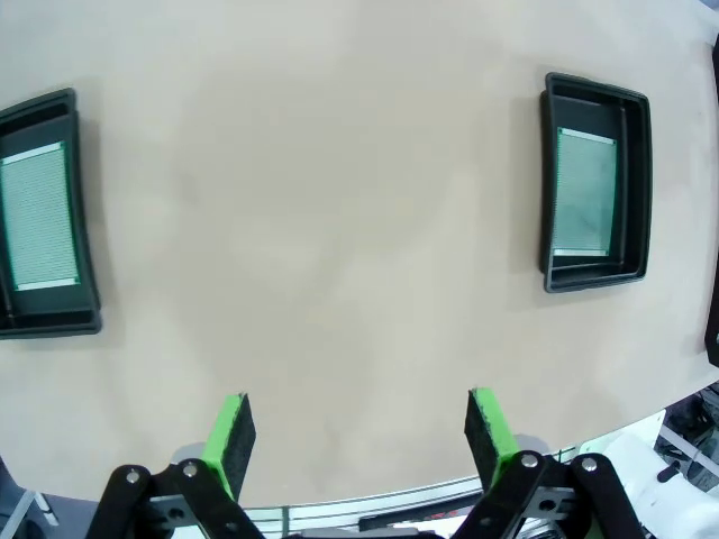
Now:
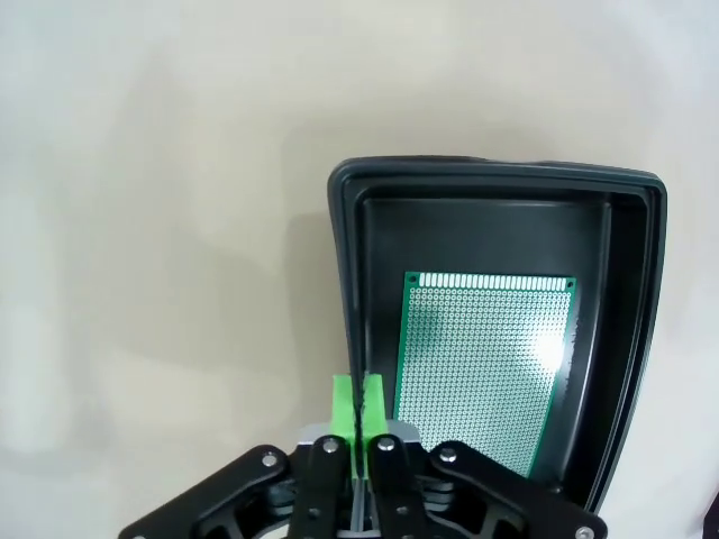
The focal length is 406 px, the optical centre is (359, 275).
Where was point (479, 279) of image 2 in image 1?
[579, 133]
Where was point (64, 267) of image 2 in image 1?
[391, 109]
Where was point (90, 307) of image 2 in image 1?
[407, 132]
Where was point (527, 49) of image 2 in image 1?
[588, 41]
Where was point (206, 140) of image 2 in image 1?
[476, 58]
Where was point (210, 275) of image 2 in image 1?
[478, 119]
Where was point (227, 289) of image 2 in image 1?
[485, 126]
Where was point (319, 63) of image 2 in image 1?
[518, 35]
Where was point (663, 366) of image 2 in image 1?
[657, 196]
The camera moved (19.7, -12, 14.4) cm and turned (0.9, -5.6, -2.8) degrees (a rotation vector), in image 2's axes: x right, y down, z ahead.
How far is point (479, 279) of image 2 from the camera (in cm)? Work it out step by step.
Same point in image 1: (579, 133)
Lens distortion: too large to triangulate
Depth by eye ≈ 16.5 cm
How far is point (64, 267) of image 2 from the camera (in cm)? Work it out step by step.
Same point in image 1: (391, 109)
Lens distortion: too large to triangulate
Depth by eye ≈ 15.2 cm
